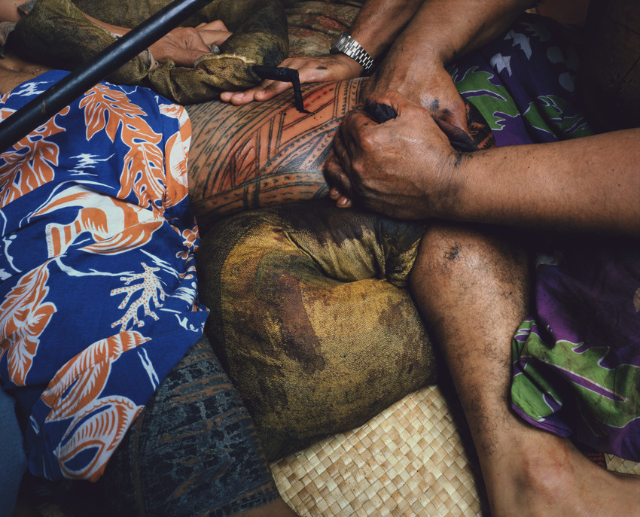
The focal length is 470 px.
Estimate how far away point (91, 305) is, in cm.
36.1
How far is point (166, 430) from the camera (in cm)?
34.6
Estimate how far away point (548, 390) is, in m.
0.401
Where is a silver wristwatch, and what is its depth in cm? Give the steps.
Position in the image: (352, 51)
Edge pixels: (337, 39), (373, 67)
Apparent span = sqrt((373 - 337)**2 + (67 - 39)**2) = 46 px
True span ~ 6.0 cm
Depth = focal length * true span / apparent span = 470 * 6.0 / 46 = 61.3 cm
